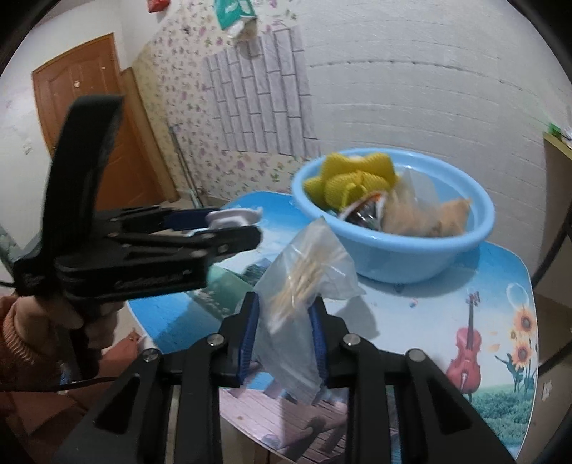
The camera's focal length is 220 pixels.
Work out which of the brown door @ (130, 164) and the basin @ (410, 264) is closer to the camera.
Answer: basin
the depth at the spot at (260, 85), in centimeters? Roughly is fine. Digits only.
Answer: 79
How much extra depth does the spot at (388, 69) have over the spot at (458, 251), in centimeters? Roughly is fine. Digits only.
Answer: 35
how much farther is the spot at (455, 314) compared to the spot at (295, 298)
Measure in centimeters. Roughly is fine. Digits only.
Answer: 6
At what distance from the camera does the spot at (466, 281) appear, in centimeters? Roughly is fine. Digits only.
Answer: 20
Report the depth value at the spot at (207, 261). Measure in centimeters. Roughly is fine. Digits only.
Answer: 10
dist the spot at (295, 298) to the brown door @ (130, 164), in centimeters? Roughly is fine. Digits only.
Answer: 223
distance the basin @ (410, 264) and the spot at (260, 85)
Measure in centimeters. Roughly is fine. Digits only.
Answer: 96
